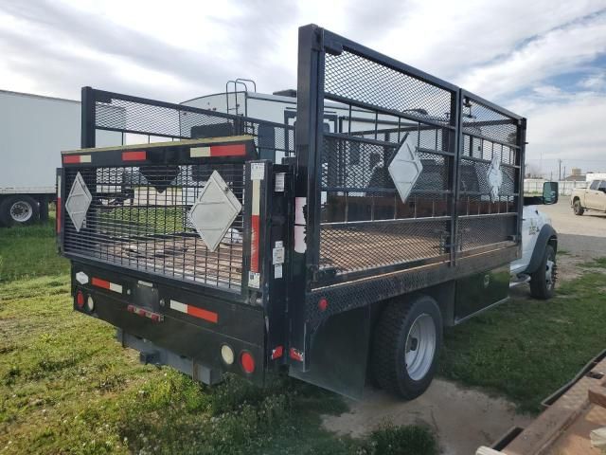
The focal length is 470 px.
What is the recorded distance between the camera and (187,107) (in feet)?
15.7

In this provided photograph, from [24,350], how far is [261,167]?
3.43 metres

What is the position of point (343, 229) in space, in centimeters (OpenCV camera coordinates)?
(23, 1, 267)

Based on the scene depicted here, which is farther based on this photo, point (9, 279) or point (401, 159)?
point (9, 279)

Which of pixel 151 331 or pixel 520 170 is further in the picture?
pixel 520 170

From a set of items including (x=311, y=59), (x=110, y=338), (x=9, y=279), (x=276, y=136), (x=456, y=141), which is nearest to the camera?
(x=311, y=59)

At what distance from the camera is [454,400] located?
3.58 metres

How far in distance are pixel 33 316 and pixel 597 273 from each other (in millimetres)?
9086

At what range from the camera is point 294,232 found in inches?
96.3

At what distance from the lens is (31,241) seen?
35.4ft

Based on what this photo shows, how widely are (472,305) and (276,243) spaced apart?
264 cm

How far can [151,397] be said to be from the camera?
11.2 ft

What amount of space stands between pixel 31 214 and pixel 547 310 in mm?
13213

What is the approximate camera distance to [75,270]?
364cm

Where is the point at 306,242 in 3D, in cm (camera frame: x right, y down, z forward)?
(2, 7, 241)

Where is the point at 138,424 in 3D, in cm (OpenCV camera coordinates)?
(-106, 127, 305)

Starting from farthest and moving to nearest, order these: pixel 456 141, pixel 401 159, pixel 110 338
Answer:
pixel 110 338, pixel 456 141, pixel 401 159

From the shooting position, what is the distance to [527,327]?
532 cm

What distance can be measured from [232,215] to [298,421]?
5.22ft

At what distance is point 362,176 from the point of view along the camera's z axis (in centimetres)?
281

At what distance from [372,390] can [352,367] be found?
0.94 meters

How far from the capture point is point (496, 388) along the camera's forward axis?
3.77 m
